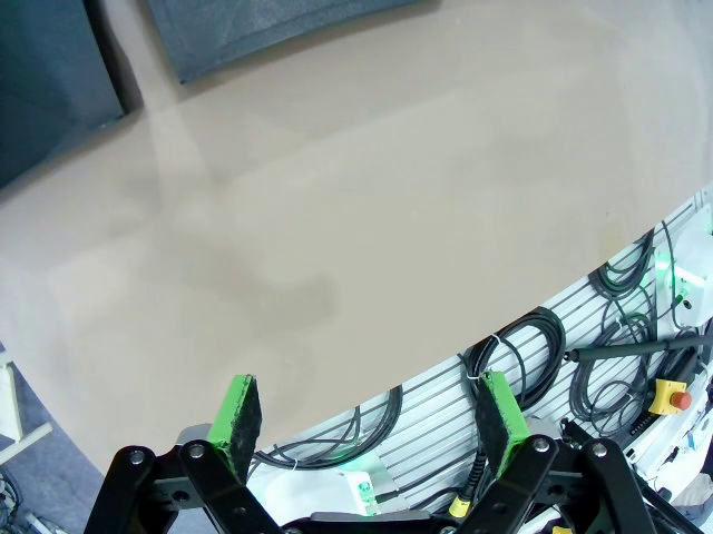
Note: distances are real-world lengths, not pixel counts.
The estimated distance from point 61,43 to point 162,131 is 11 cm.
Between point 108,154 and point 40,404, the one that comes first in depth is point 108,154.
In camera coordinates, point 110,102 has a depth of 19 cm.
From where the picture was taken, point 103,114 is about 19 cm away.
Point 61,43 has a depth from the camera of 16 cm.
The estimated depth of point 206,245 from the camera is 29 cm.
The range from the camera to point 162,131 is 26 cm.
